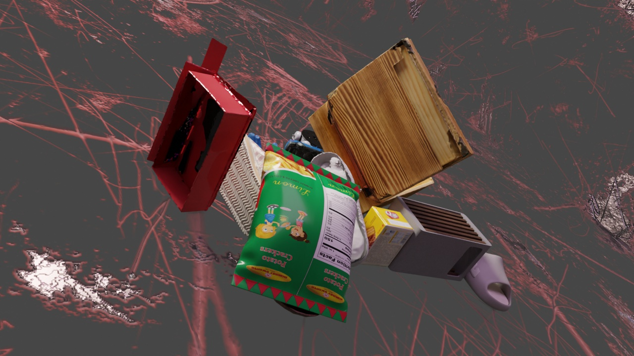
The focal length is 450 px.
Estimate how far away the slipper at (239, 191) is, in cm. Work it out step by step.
Edges: (246, 134), (247, 235)
Real span parallel to the image plane ≈ 19.0 cm
Span in pixels = √((247 - 246)² + (235 - 134)²) = 101 px
Distance from the camera = focal length · real span / span in pixels = 450 · 19.0 / 101 = 84.7 cm
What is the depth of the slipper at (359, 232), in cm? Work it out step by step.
Edges: (322, 152), (365, 257)
Real span parallel to the image plane ≈ 22.6 cm
Span in pixels = √((365 - 322)² + (257 - 152)²) = 113 px
Distance from the camera = focal length · real span / span in pixels = 450 · 22.6 / 113 = 90.0 cm
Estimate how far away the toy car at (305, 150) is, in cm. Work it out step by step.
Edges: (287, 142), (320, 153)
Real span parallel to the image plane ≈ 9.1 cm
Span in pixels = √((320 - 287)² + (153 - 142)²) = 35 px
Distance from the camera = focal length · real span / span in pixels = 450 · 9.1 / 35 = 117.0 cm
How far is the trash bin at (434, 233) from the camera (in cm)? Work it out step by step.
Edges: (402, 247), (490, 247)
Real span parallel to the image plane ≈ 19.9 cm
Span in pixels = 490 - 402 = 88 px
Distance from the camera = focal length · real span / span in pixels = 450 · 19.9 / 88 = 101.8 cm
